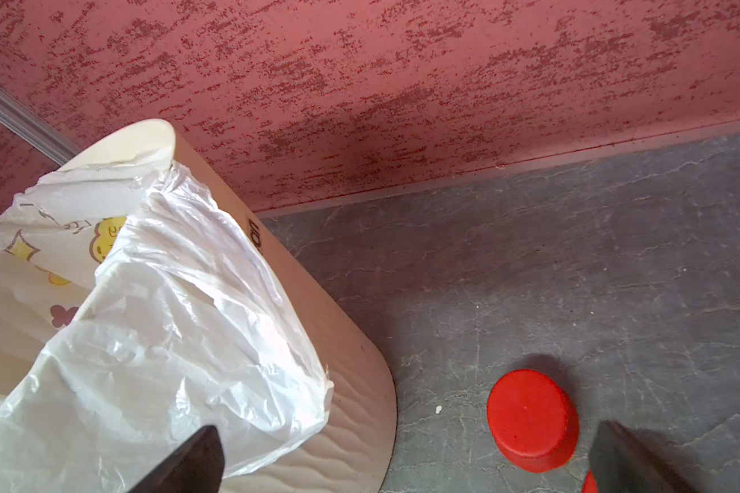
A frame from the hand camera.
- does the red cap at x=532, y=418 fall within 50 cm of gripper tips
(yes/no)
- Yes
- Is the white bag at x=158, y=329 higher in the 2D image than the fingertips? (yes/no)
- Yes
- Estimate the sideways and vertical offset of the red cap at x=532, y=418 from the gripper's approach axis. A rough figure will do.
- Right 10 cm, then down 17 cm
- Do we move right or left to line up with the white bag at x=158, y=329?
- Left
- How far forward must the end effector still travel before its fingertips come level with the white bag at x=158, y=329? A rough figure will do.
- 6 cm
